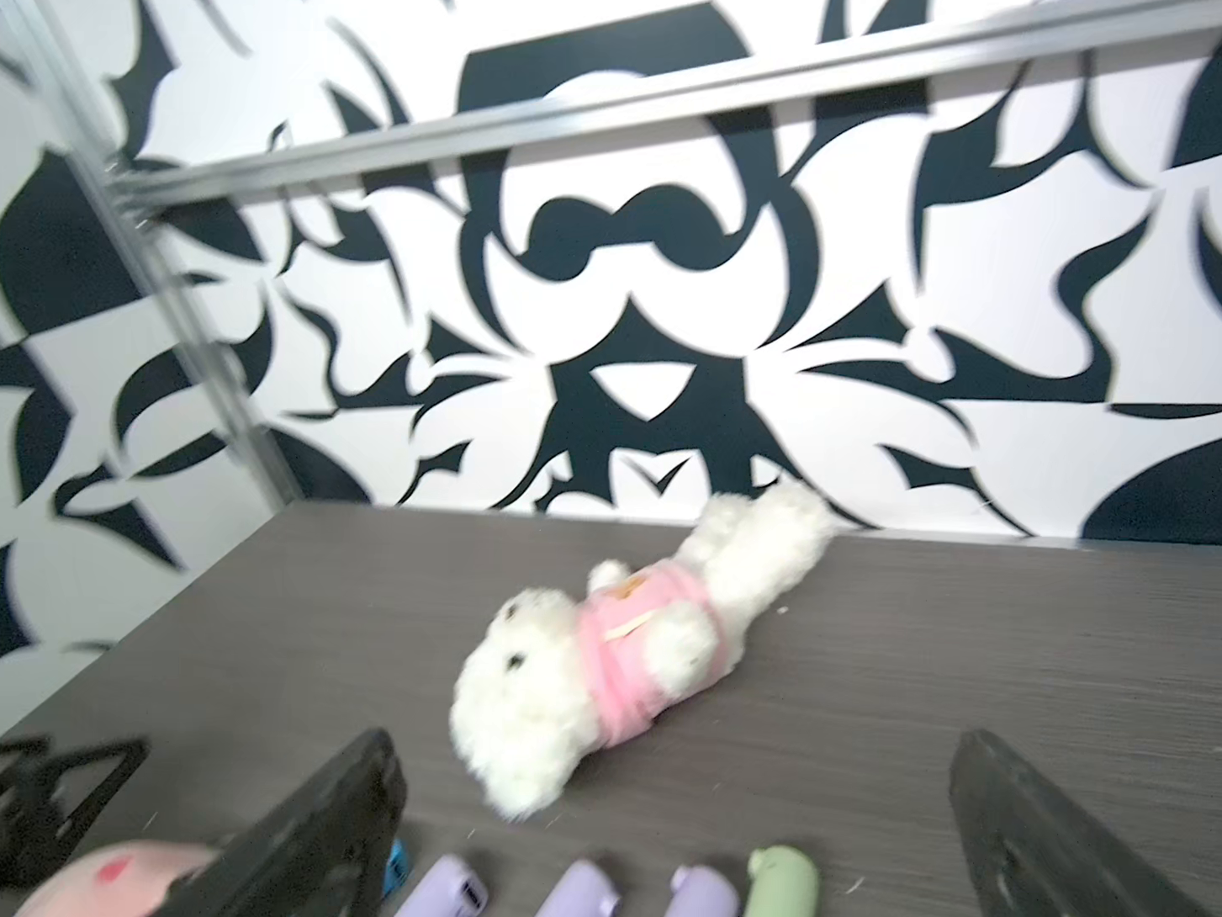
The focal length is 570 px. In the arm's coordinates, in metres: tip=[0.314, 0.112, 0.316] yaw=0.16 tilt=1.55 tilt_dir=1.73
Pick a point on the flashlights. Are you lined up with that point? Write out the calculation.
Flashlights: at (591, 903)
Spot straight below the gripper: below the picture
Offset right in the picture ≈ -0.099 m
Offset up in the picture ≈ 0.106 m
Picture right, in the arm's axes = (cos(yaw), sin(yaw)) = (cos(0.16), sin(0.16)) = (0.987, 0.159)
Picture up, in the arm's axes = (-sin(yaw), cos(yaw)) = (-0.159, 0.987)
Move = offset right × picture right + offset up × picture up = -0.099 × (0.987, 0.159) + 0.106 × (-0.159, 0.987) = (-0.115, 0.089) m
Target = tip + move = (0.314, 0.112) + (-0.115, 0.089) = (0.199, 0.201) m
Distance to move = √((-0.115)² + 0.089²) = 0.145 m
Lined up (within 0.02 m)? 0.145 ≥ 0.02, so no
